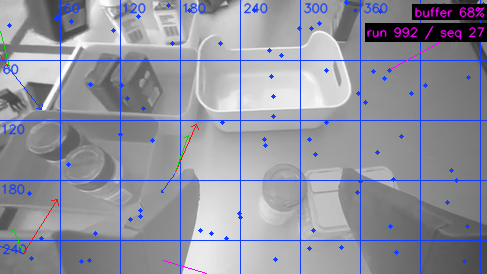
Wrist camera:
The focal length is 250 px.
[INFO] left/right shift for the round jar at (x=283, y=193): Right: 2.6 cm.
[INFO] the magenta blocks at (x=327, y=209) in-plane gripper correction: Right: 7.4 cm, down: 9.9 cm.
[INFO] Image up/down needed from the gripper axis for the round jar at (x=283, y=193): Down.
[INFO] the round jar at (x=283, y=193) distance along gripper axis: 11.0 cm.
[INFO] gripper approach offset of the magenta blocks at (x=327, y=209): 11.9 cm.
